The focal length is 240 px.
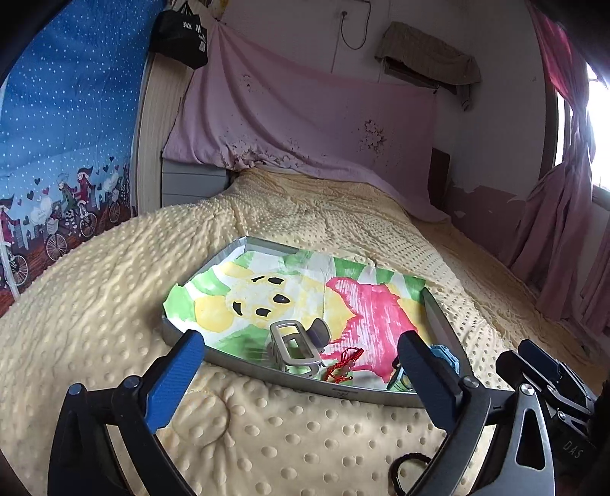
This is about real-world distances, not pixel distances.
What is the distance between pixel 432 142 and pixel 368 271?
61.98 inches

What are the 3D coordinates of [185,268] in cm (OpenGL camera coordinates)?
(-17.4, -0.3, -32.4)

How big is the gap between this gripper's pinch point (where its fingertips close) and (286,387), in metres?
0.099

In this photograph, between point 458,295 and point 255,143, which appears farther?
point 255,143

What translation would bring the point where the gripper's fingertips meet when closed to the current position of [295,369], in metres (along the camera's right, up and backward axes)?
(-0.005, -0.056, -0.063)

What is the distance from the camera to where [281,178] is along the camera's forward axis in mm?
1139

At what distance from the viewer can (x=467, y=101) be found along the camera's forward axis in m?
1.087

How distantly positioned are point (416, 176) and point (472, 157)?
1.556 feet

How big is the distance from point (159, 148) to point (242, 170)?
0.534m

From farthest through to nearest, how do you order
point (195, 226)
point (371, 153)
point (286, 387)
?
1. point (371, 153)
2. point (195, 226)
3. point (286, 387)

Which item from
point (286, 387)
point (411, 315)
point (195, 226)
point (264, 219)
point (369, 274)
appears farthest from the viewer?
point (264, 219)

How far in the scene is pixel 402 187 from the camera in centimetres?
146.0

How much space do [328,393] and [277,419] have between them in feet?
0.172

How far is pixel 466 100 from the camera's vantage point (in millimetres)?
1091

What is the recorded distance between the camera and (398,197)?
1.189 metres

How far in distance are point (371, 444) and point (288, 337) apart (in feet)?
0.436

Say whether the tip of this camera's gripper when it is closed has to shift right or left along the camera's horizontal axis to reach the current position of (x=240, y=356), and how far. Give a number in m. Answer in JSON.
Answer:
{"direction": "left", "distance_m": 0.061}

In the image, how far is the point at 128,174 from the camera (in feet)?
2.757

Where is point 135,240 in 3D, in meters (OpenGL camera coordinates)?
(-0.303, 0.047, -0.351)

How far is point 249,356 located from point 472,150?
1831 mm

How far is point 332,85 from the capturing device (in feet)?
4.114

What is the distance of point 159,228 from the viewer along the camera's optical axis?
0.407m

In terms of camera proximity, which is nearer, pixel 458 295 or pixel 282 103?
pixel 458 295

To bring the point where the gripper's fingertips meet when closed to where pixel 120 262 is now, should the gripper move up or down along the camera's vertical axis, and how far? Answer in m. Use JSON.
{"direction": "up", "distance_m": 0.040}

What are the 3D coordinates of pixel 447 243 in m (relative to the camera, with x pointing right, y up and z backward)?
(0.742, 0.116, -1.029)

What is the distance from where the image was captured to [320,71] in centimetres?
121.5

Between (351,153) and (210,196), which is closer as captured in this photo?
(210,196)
